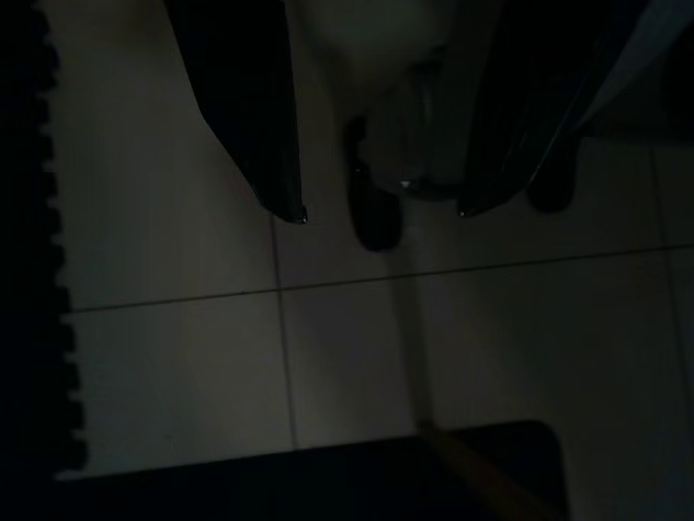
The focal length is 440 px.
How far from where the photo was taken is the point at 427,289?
62.8 centimetres

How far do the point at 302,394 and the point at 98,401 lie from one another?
0.286 m

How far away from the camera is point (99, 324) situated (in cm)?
60.9

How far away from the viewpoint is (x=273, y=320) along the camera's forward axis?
2.030ft

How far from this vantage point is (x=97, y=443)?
1.961ft

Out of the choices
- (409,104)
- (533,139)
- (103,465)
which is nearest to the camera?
(533,139)

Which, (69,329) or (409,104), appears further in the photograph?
(69,329)

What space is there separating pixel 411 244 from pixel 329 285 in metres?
0.133

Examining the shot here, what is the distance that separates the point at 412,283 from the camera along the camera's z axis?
627 mm

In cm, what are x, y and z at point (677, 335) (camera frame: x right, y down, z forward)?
(49.5, 11.2, 64.2)

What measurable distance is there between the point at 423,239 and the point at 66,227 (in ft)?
1.681

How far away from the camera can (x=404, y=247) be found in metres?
0.631

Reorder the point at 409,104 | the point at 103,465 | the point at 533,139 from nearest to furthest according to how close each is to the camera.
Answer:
the point at 533,139 < the point at 409,104 < the point at 103,465

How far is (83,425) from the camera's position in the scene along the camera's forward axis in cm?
59.8

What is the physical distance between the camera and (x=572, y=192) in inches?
25.20

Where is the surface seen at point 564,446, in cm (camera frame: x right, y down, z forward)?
(31.8, 27.3, 62.6)

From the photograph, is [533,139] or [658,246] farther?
[658,246]

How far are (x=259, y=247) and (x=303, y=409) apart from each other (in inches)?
9.42

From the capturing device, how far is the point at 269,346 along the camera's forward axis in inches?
24.28

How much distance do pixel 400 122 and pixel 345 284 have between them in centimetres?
35.7

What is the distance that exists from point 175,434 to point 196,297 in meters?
0.195

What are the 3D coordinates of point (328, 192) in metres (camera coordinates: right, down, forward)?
(-0.027, -0.098, 0.629)
